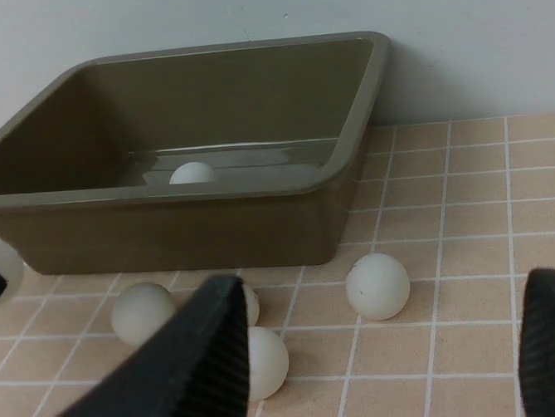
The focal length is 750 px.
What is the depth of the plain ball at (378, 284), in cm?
44.5
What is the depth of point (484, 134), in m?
0.633
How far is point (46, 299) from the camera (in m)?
0.553
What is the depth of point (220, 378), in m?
0.100
